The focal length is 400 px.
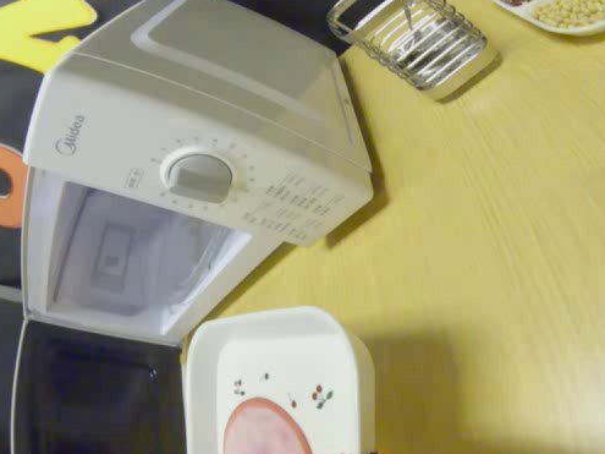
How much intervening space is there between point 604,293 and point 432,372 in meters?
0.109

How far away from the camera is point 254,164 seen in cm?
23.9

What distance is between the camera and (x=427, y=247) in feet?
0.784

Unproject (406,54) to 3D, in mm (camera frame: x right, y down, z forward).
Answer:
(72, -153, 267)

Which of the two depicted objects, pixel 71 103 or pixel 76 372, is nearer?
pixel 71 103

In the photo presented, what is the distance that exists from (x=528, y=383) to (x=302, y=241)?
206mm

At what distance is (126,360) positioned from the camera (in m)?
0.487

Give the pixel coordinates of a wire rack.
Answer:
(412, 38)

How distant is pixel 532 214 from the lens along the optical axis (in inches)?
7.31

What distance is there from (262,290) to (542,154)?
1.001 ft

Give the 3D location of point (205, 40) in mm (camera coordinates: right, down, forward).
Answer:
(-77, -166, 268)

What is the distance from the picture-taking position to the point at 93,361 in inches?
17.99

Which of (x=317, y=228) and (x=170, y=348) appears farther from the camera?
(x=170, y=348)

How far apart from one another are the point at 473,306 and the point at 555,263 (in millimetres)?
54

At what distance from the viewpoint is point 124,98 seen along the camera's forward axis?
0.187 m

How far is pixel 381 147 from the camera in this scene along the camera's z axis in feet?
1.047

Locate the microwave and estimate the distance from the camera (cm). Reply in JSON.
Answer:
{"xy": [198, 99], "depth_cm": 21.5}

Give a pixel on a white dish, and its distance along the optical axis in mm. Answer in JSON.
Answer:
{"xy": [278, 368], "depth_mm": 196}

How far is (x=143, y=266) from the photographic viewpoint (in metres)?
0.538

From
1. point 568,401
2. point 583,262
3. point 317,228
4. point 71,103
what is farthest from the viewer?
point 317,228
